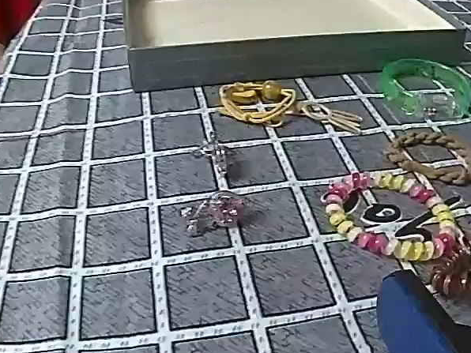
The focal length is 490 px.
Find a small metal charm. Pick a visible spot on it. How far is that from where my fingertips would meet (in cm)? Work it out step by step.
Where the fingertips would meet: pixel (172, 259), depth ~ 13.1 cm
Small metal charm: pixel (222, 211), depth ~ 24.6 cm
Forward = object depth - fingertip depth = 24.6 - 13.1 = 11.5 cm
Right of the fingertips ~ 2.5 cm
Down from the fingertips ~ 0.5 cm
Distance = sqrt(forward**2 + right**2 + down**2) = sqrt(11.5**2 + 2.5**2 + 0.5**2) = 11.8 cm
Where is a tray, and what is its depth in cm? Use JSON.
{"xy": [196, 25], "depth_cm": 45.7}
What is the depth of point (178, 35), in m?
0.439
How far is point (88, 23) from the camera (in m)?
0.495
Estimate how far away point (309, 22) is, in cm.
45.6
